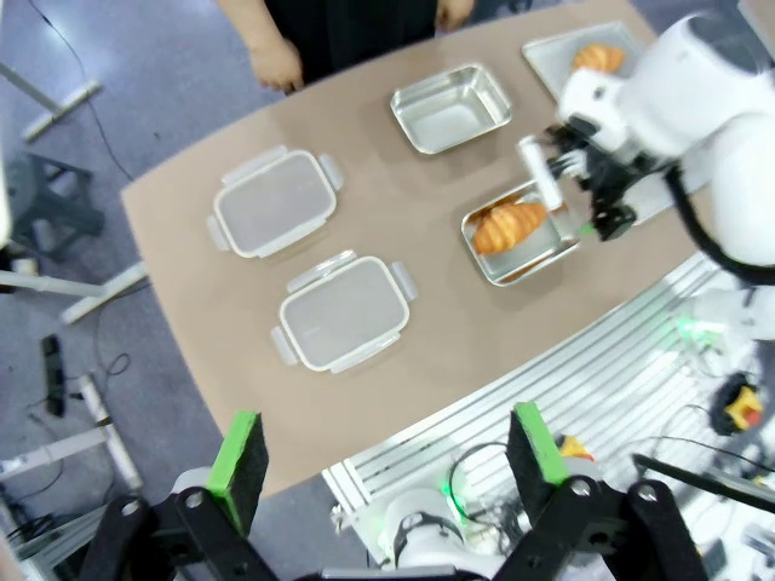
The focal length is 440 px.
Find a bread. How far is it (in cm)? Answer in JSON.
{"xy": [510, 223], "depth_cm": 66.3}
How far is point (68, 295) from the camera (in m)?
1.579
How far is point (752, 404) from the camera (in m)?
0.772
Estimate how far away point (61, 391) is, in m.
1.529
